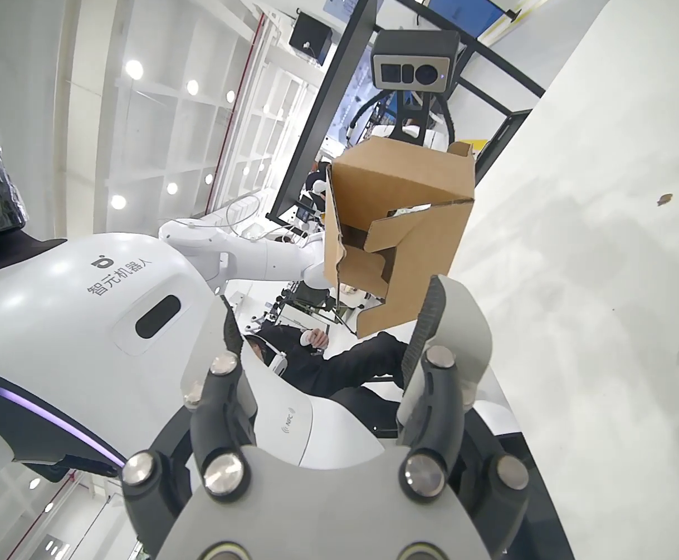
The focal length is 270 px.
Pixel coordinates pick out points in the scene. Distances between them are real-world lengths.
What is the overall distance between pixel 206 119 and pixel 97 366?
5.350 metres

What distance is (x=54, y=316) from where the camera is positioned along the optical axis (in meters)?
0.224

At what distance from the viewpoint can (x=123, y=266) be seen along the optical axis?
282 mm

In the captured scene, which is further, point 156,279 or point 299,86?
point 299,86

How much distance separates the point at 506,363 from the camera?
1.052 ft

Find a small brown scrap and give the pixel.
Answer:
(664,198)

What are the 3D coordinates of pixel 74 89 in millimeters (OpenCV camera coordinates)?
(-2909, -2105, 2647)

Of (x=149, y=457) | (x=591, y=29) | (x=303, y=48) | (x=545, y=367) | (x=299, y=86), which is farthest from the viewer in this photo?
(x=299, y=86)

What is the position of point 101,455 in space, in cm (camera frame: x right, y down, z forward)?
(-23.4, 17.3, 24.5)

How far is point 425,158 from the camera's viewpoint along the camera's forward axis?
6.85 inches

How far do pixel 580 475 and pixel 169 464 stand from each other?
0.291 metres

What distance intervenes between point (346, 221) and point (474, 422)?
0.131m

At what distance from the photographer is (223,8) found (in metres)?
3.507

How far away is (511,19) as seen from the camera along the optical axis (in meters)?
2.724

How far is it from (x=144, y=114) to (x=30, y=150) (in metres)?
1.395

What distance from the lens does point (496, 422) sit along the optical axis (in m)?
0.548

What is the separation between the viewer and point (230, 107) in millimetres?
4701

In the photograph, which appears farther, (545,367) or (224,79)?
(224,79)
